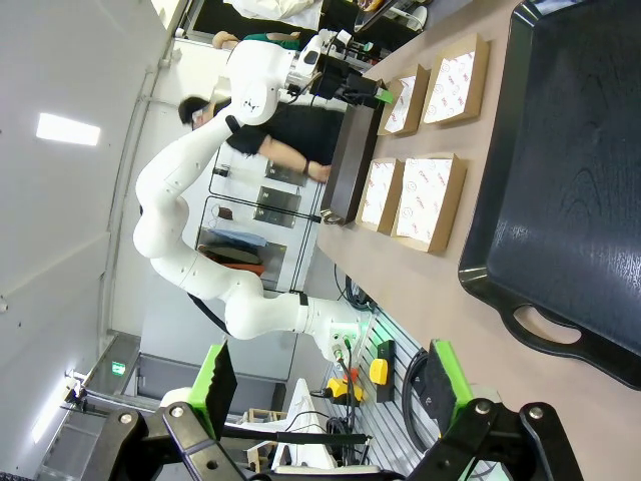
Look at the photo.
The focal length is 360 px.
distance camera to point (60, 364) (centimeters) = 276.5
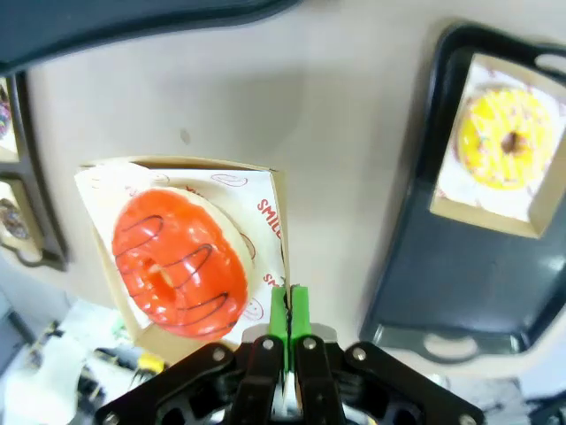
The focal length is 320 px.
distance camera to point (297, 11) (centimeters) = 22.5
